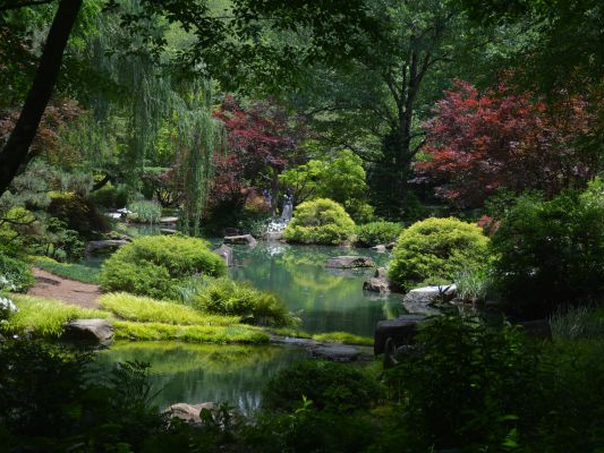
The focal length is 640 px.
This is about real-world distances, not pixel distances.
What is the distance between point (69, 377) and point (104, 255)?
45.8ft

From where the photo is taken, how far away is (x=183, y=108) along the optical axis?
13266 millimetres

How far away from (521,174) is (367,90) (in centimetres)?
1209

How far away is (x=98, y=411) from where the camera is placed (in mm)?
2980

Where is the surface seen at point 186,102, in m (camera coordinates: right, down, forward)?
(-2.52, -2.70, 13.92)

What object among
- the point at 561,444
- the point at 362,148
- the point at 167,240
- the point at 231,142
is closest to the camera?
the point at 561,444

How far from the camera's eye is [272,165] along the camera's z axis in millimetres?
26694

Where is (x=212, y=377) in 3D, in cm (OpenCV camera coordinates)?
(-98, 166, 701)

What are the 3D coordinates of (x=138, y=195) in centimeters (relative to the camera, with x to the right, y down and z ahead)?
(-465, -89, 1824)

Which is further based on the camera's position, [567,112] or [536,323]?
[567,112]

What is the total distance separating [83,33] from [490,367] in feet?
20.1

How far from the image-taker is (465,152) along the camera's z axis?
58.0ft

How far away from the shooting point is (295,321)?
1036 centimetres

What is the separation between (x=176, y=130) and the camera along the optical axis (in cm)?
1404

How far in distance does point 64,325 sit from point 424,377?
6.04 m

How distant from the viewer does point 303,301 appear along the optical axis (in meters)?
12.6

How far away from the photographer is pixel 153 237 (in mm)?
11832

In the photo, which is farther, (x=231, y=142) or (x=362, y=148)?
(x=362, y=148)

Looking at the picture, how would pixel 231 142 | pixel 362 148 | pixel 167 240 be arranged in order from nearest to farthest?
1. pixel 167 240
2. pixel 231 142
3. pixel 362 148

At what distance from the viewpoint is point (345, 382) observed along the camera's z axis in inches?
211

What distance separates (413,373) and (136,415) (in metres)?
1.43

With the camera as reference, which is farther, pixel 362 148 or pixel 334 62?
pixel 362 148

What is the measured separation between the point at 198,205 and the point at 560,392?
39.6ft
